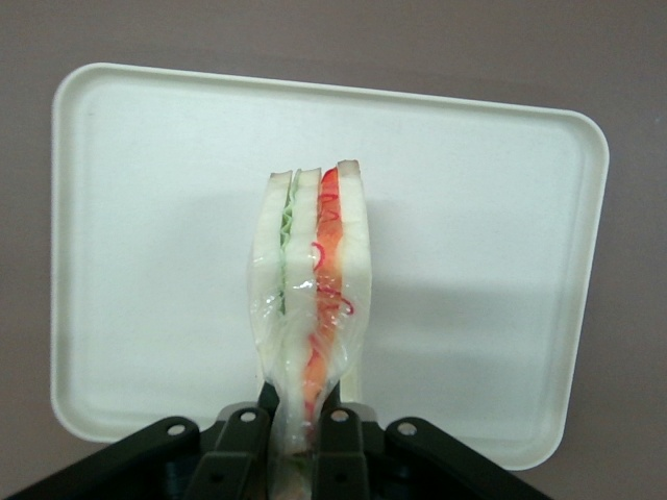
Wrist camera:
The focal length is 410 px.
Any tray in view? Reply YES or NO. Answer: YES
For this image, determine the depth of the sandwich. Answer in a sentence. Answer: The sandwich sits 141 mm from the camera.
Measure the straight-line distance from the surface at (389, 319) to the surface at (42, 406). Reply in plain English. Answer: Straight-line distance, the surface at (389, 319) to the surface at (42, 406): 270 mm.
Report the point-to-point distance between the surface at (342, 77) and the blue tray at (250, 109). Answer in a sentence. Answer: I don't see a blue tray.
